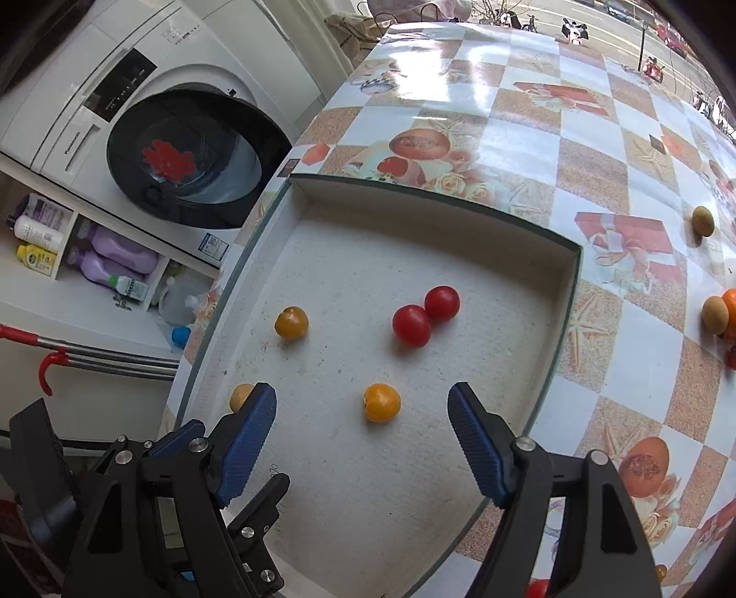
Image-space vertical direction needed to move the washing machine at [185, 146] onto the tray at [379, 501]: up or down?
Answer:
down
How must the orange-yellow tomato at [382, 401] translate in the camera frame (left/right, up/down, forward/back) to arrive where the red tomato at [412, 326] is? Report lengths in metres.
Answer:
0.016 to the right, 0.040 up and 0.002 forward
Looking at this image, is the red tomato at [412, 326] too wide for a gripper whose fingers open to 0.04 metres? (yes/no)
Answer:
no
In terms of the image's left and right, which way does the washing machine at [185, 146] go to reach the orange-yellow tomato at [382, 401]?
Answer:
right
